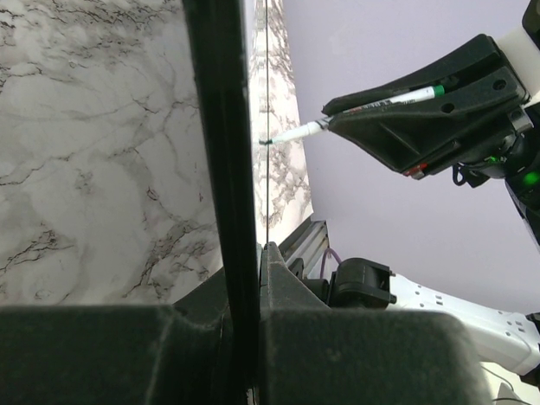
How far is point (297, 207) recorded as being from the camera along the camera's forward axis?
2.054 ft

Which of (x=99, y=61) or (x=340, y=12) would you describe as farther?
(x=340, y=12)

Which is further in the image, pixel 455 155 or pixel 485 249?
pixel 485 249

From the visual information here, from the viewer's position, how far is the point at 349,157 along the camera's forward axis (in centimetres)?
72.0

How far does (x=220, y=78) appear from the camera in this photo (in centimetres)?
4.8

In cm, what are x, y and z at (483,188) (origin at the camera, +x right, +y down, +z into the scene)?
(41.9, -2.8, 65.8)

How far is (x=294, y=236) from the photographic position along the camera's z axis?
61.1 cm

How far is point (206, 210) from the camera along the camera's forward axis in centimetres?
33.8

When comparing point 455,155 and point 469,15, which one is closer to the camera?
point 455,155

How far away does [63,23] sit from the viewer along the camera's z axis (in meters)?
0.209

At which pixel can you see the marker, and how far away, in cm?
(412, 96), 24.3 cm

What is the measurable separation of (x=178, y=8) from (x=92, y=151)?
0.626 ft

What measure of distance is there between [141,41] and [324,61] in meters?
0.501

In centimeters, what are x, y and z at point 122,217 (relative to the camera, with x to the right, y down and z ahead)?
(-10.3, 1.1, 23.7)

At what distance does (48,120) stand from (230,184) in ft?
0.611

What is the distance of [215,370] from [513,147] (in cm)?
32.7

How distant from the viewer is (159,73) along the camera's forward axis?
291mm

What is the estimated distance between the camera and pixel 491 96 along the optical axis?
0.732 ft
